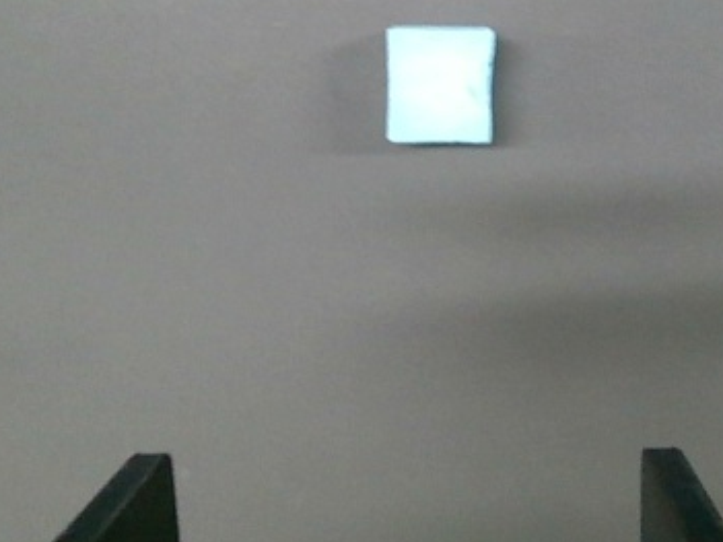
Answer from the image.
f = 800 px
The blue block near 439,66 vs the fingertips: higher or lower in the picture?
higher
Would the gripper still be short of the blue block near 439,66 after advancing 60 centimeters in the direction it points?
no
